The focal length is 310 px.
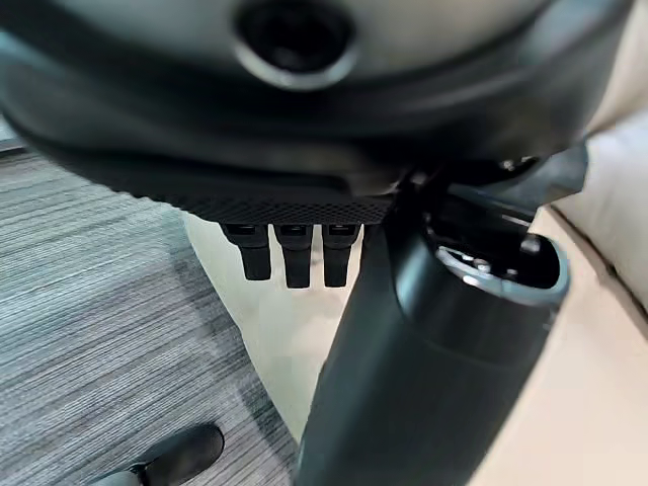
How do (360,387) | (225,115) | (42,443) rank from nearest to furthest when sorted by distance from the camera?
(225,115), (360,387), (42,443)

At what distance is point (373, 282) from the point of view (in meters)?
0.072

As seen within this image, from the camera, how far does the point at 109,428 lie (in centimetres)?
52.5

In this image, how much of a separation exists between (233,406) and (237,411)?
0.47 inches

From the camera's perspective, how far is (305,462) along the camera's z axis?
10.2 centimetres

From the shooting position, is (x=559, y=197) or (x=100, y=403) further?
(x=100, y=403)

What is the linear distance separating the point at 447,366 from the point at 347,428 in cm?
3.4

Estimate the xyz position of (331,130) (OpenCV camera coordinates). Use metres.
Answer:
(-0.001, -0.021, 0.051)

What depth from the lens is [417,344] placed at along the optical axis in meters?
0.062

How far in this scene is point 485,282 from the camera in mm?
56

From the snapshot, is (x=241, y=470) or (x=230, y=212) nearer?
(x=230, y=212)

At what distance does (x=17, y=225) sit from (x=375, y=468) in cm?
82.9

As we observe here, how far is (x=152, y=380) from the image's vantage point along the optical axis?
0.561 m

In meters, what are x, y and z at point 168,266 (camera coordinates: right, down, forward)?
(-0.349, 0.024, 0.631)

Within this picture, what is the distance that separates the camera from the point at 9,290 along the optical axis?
55.7 centimetres

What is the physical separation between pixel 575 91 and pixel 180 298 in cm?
67.5

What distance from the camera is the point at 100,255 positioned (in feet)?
2.012

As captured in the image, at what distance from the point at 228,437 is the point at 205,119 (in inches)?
25.36

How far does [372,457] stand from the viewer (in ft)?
0.259

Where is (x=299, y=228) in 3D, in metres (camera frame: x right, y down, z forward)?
(-0.015, -0.010, 0.117)

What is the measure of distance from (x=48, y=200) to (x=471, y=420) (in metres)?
0.850

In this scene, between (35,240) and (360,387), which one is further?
(35,240)

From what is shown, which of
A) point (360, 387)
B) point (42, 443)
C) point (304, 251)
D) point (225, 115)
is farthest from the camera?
point (42, 443)
